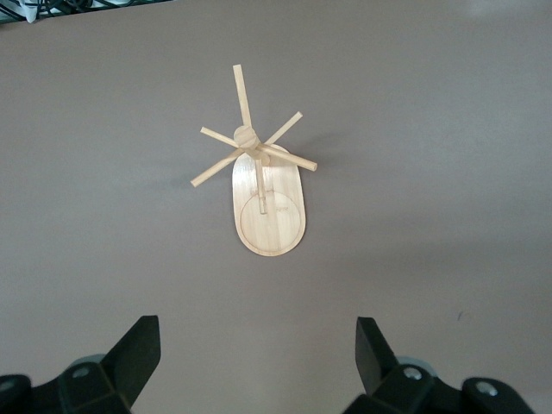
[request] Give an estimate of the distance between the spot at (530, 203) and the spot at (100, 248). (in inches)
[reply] ~34.0 inches.
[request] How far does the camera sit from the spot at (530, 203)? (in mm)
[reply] ~649 millimeters.
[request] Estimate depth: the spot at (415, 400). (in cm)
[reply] ~9.2 centimeters.
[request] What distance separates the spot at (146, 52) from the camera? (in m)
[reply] ~0.657 meters.
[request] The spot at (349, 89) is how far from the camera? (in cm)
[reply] ~64.9 centimeters.
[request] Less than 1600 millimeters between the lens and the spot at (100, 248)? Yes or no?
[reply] Yes.
